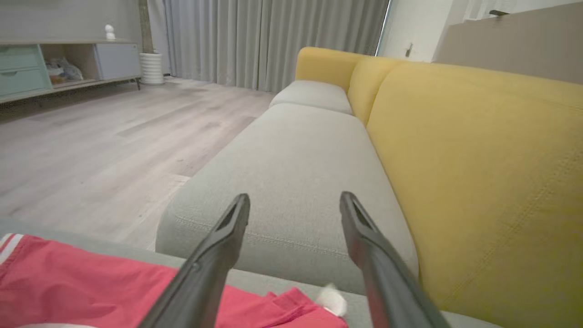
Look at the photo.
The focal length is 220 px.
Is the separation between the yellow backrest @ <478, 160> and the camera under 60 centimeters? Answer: Yes
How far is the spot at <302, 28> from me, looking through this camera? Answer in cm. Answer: 287.7 centimeters from the camera.
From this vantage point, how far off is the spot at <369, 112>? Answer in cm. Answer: That's 132.9 centimeters.
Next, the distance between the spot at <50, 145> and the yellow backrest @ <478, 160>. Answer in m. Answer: About 1.954 meters.
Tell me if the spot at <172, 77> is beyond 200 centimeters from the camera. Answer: Yes
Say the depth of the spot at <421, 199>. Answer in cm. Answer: Somewhere near 54.3 centimeters.
